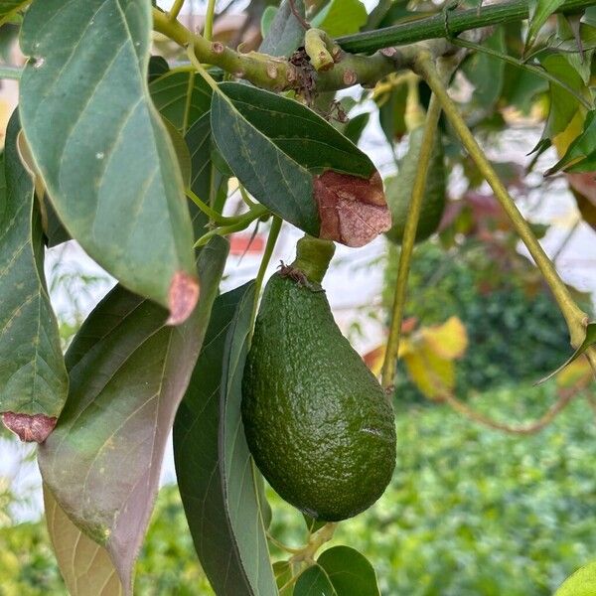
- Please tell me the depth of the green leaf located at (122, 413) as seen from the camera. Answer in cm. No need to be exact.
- Depth: 50 cm.
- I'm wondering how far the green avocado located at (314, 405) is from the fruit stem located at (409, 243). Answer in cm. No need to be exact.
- Close to 11 cm.
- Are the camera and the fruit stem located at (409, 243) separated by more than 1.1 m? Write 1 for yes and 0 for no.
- 0
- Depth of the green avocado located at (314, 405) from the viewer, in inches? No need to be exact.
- It's roughly 21 in from the lens.
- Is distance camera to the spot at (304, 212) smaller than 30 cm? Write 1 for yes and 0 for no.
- 0
